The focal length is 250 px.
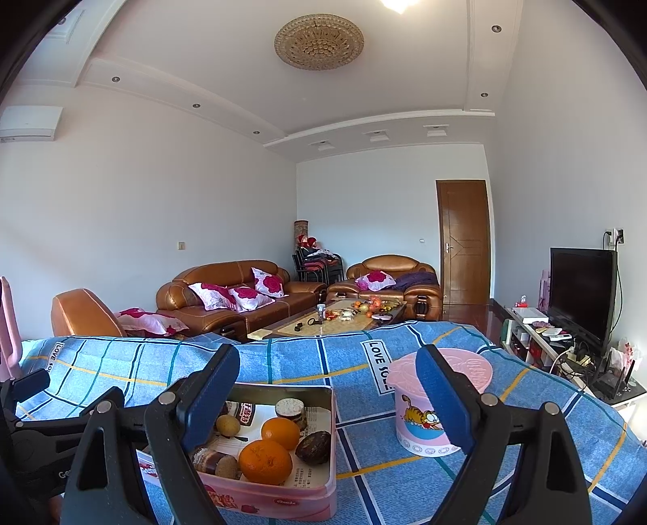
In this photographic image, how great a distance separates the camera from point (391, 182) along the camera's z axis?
3.996m

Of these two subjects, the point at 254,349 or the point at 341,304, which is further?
the point at 341,304

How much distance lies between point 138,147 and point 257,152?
2.098 m

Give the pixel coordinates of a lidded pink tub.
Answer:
[428,407]

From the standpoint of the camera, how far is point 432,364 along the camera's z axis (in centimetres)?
9.5

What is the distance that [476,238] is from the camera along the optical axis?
357.4 centimetres

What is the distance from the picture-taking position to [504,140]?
231.8 centimetres

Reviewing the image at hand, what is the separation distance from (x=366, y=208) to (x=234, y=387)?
4.227 m

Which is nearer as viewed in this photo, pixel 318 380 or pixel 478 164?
pixel 318 380

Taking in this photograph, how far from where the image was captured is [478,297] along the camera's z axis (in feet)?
11.967

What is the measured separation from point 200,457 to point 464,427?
8.11 inches

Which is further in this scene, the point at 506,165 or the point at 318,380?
the point at 506,165

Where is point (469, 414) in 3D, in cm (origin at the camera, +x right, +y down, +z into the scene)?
(4.7, 4.5, 6.2)

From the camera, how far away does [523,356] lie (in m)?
1.342

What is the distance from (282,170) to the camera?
13.743 feet

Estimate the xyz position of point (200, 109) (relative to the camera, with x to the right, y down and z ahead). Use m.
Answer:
(-1.571, -2.108, 2.281)

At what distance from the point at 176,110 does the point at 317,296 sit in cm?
314.9

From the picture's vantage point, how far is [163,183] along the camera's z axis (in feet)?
7.189
